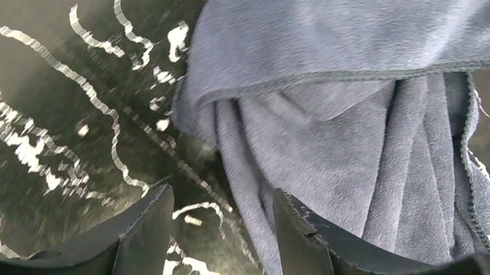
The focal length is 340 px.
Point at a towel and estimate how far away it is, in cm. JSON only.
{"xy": [326, 83], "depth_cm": 17.1}
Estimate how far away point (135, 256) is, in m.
0.090
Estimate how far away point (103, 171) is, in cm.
21.0
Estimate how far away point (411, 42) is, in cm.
16.6
